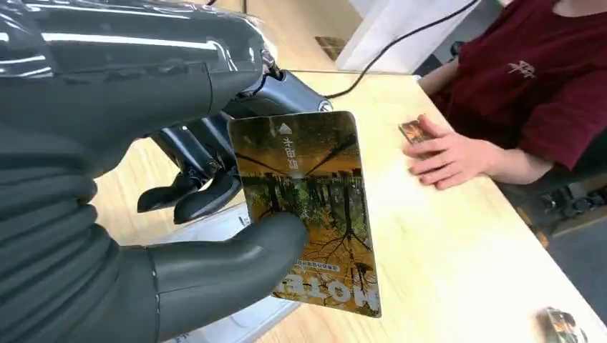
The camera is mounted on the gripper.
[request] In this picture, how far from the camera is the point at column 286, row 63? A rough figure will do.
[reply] about 0.36 metres
